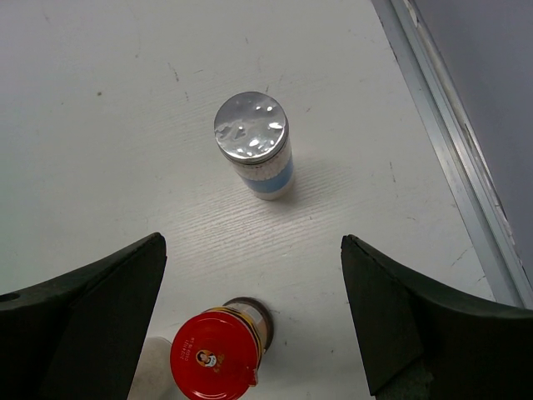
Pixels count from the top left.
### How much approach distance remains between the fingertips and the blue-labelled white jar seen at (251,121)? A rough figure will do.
125 mm

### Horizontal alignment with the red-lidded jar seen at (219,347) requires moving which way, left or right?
left

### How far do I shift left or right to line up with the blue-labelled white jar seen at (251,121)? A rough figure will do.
left by 7 mm

